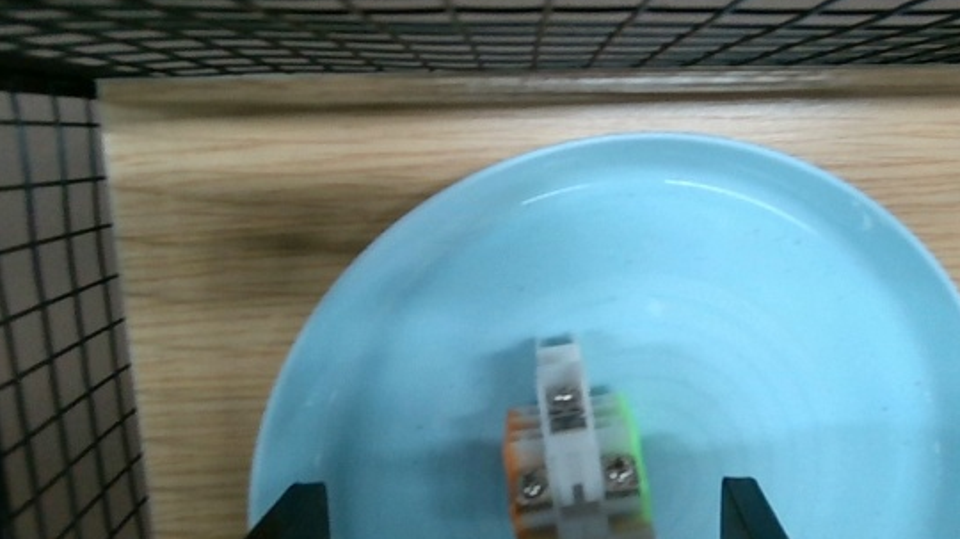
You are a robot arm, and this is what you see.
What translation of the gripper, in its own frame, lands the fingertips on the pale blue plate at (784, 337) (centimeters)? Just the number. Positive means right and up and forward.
6.7, 3.4, 2.1
